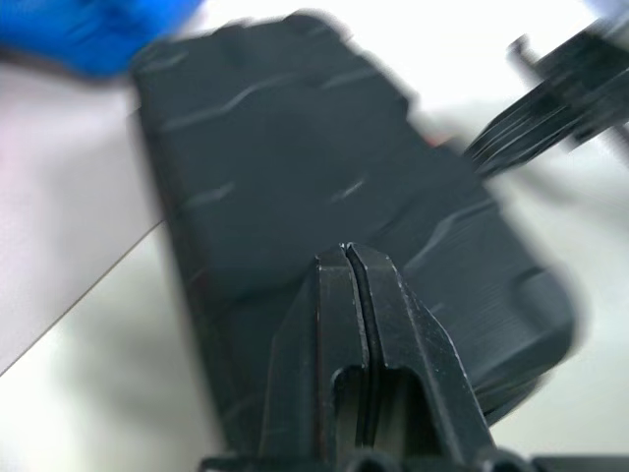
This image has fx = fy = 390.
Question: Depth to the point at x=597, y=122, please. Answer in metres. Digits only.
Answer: 0.199

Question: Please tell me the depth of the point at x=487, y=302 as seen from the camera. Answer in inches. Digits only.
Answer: 4.7

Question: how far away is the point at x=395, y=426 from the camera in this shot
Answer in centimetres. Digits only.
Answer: 6.1

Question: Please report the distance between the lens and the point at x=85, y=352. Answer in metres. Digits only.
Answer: 0.162

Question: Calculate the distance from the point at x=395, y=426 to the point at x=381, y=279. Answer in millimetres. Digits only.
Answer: 25

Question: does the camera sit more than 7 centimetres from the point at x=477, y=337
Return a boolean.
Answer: True

